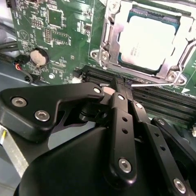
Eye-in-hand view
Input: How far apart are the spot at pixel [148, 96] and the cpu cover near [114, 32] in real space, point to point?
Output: about 8.1 centimetres
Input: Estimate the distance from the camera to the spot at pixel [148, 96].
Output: about 18.3 centimetres
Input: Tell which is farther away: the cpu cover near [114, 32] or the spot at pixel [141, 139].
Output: the cpu cover near [114, 32]
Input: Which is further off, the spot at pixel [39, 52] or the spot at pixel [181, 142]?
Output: the spot at pixel [39, 52]
